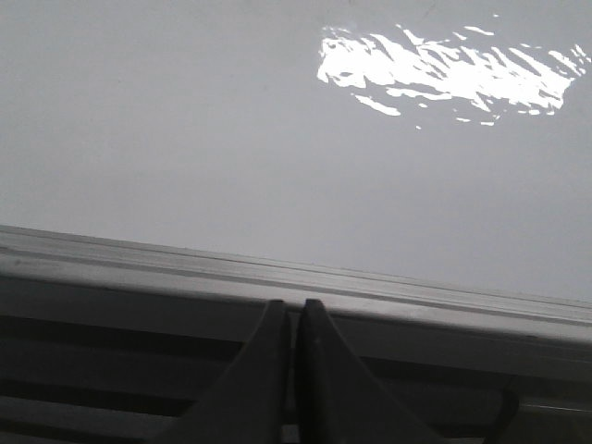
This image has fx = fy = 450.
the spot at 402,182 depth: 8 inches.
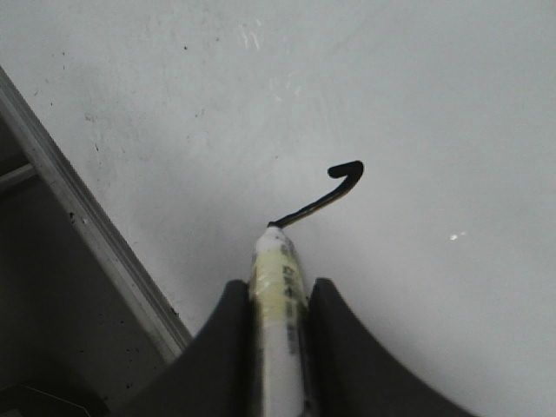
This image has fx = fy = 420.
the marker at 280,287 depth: 4 inches.
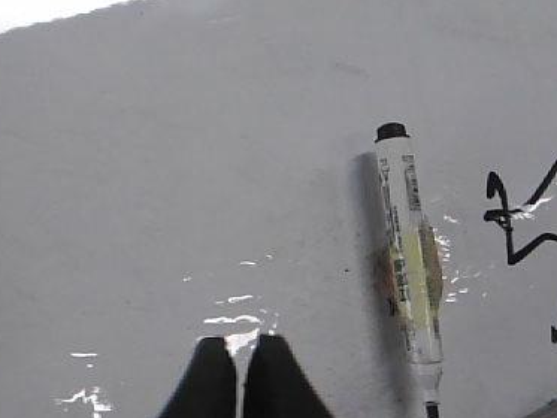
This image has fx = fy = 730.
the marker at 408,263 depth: 13 inches.
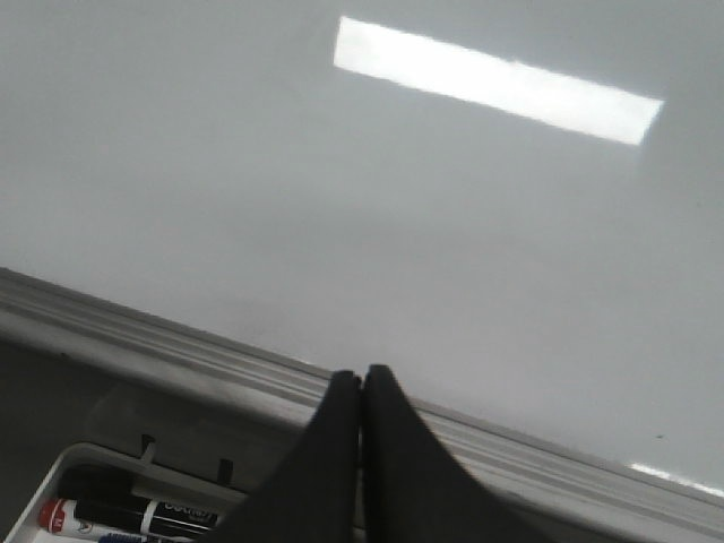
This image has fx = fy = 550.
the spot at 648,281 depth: 7 inches.
